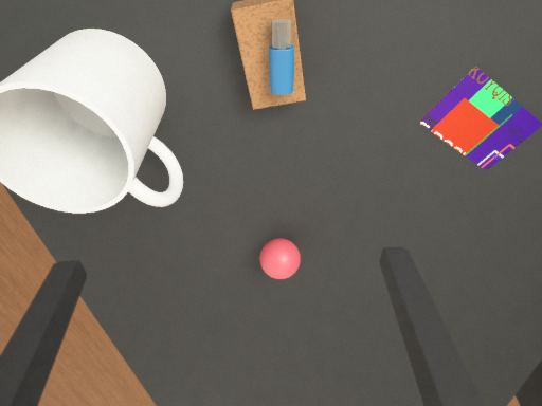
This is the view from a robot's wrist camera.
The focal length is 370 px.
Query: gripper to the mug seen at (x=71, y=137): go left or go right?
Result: left
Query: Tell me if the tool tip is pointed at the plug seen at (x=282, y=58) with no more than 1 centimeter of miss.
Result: no
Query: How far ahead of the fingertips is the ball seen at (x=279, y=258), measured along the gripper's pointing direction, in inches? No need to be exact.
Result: 6 inches
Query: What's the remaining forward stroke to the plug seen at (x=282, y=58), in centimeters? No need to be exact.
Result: 16 centimeters
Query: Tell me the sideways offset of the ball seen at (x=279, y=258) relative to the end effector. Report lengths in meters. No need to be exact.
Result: 0.03 meters to the right
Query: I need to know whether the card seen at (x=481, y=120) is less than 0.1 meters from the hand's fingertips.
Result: no
